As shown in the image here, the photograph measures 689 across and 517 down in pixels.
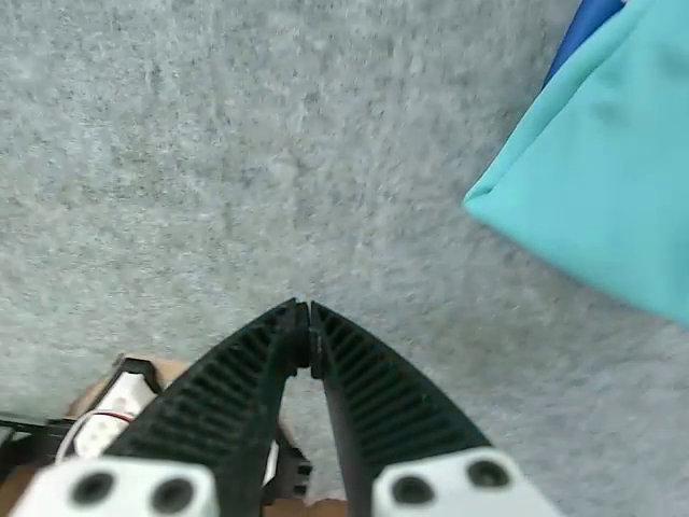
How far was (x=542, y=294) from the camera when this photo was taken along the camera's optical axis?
239 mm

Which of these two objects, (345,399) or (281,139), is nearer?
(345,399)

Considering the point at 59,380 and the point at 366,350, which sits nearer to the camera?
the point at 366,350

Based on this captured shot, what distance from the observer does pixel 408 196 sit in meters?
0.219

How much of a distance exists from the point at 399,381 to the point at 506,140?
141mm

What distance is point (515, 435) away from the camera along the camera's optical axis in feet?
0.914

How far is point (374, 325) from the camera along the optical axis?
0.816 ft

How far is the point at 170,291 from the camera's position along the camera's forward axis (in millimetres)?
242

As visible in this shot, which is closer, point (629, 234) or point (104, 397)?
point (629, 234)

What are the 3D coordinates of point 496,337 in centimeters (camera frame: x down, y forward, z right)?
(4.3, 25.0, 8.0)

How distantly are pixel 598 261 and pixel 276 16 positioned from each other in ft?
0.531

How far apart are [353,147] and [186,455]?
0.153 metres

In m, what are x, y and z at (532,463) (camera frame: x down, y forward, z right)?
(0.123, 0.288, 0.113)

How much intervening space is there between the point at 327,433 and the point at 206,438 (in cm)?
20.4

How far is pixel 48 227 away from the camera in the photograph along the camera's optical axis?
0.754ft

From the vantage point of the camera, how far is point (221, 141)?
0.210 m

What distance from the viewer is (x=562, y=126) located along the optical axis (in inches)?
7.23

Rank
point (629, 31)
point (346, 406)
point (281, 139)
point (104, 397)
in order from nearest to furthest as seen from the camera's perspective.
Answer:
1. point (346, 406)
2. point (629, 31)
3. point (281, 139)
4. point (104, 397)

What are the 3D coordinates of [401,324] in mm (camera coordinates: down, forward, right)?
(37, 248, 31)

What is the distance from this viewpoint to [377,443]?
8.8 centimetres

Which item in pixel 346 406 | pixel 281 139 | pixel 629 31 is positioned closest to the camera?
pixel 346 406

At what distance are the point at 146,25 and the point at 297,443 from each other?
0.728ft

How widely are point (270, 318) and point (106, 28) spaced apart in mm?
145
